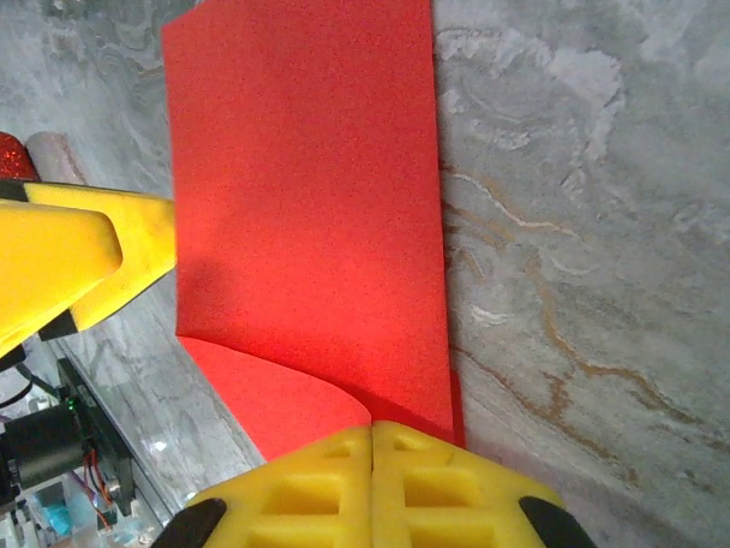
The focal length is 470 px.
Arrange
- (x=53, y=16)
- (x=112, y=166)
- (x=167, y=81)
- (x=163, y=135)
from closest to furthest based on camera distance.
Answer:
(x=167, y=81)
(x=163, y=135)
(x=112, y=166)
(x=53, y=16)

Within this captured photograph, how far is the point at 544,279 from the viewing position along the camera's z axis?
8.8 centimetres

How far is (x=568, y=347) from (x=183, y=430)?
23.9 centimetres

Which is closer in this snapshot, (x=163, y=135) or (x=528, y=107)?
(x=528, y=107)

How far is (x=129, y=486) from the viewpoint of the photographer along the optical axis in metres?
0.391

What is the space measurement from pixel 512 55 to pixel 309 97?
0.054 meters

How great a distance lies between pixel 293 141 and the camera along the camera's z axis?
0.125 metres

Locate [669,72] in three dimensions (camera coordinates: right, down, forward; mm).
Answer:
(45, -29, 67)

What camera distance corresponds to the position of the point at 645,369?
7.8 centimetres

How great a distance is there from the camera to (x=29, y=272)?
10.5 cm

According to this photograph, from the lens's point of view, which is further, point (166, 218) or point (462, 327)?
point (166, 218)

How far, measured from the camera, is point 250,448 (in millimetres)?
202

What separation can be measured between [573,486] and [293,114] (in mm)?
108

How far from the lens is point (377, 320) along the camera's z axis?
0.117 m

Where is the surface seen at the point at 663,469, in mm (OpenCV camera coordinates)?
(51, 33, 79)

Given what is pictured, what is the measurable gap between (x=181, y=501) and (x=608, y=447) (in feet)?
0.942

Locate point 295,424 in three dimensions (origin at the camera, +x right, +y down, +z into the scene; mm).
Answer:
(-21, 45, 140)

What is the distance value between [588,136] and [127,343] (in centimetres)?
31.6

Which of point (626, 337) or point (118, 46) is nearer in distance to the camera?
point (626, 337)

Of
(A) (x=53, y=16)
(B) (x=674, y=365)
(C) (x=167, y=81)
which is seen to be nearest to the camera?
(B) (x=674, y=365)

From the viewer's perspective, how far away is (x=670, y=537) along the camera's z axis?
81 mm

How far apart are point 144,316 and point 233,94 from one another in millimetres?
184

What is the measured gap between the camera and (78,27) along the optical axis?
0.262m
